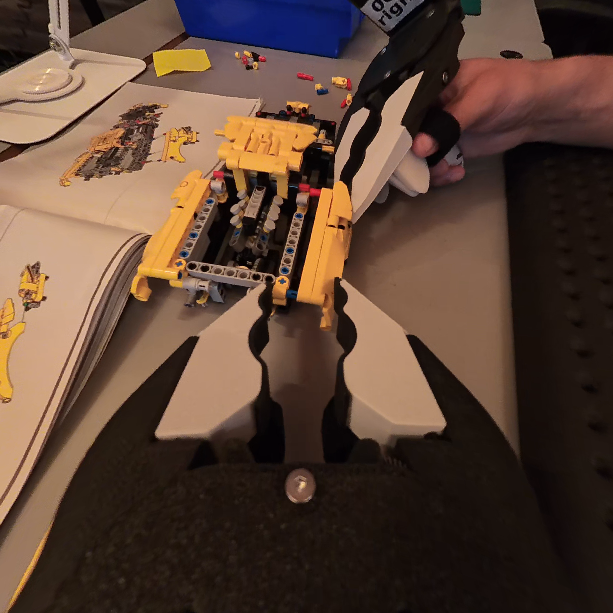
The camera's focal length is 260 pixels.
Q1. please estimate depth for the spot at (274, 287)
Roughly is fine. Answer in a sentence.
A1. The spot at (274, 287) is at a depth of 15 cm.

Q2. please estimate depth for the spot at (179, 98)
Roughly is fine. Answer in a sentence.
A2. The spot at (179, 98) is at a depth of 33 cm.

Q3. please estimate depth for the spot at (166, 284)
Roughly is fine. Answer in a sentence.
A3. The spot at (166, 284) is at a depth of 20 cm.

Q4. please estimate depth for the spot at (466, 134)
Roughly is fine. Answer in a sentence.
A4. The spot at (466, 134) is at a depth of 23 cm.

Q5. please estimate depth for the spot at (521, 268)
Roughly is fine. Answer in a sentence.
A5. The spot at (521, 268) is at a depth of 20 cm.

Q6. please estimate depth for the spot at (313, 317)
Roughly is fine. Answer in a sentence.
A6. The spot at (313, 317) is at a depth of 19 cm.

